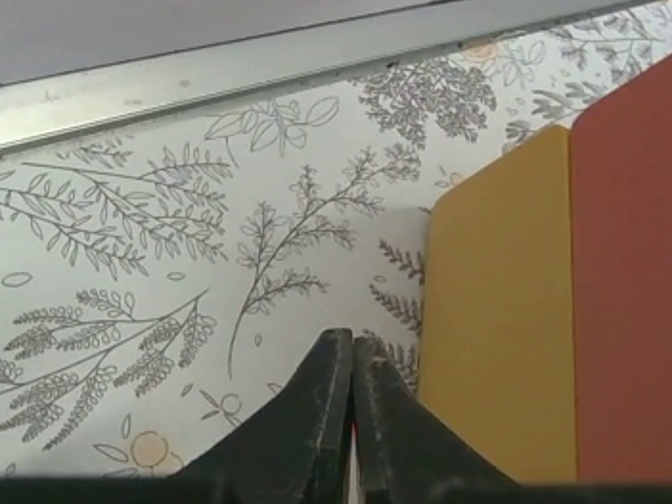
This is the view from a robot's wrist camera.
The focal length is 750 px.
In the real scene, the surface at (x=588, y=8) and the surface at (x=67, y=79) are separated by 31.9 centimetres, point to point.
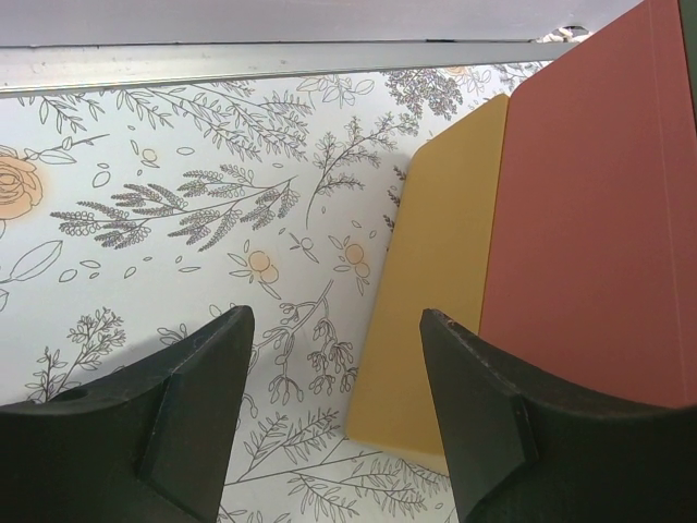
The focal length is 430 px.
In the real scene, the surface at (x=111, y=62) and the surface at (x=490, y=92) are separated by 29.3 centimetres, point to point.
